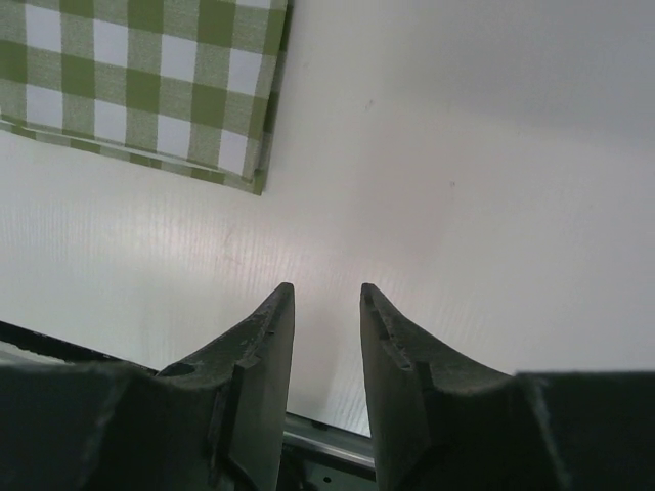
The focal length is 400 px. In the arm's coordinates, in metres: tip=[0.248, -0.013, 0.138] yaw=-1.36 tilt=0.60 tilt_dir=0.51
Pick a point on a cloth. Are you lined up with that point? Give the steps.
Cloth: at (160, 84)
Going straight down, the gripper lands at: (363, 210)
Offset right in the picture ~ -0.138 m
Offset up in the picture ~ 0.080 m
Picture right, in the arm's axes = (cos(yaw), sin(yaw)) = (cos(-1.36), sin(-1.36)) = (0.209, -0.978)
Picture up, in the arm's axes = (-sin(yaw), cos(yaw)) = (0.978, 0.209)
Move = offset right * picture right + offset up * picture up = -0.138 * (0.209, -0.978) + 0.080 * (0.978, 0.209) = (0.049, 0.152) m
Target = tip + move = (0.248, -0.013) + (0.049, 0.152) = (0.297, 0.139) m
Length of the move = sqrt(0.049**2 + 0.152**2) = 0.160 m
Lined up (within 0.02 m)? 0.160 >= 0.02, so no
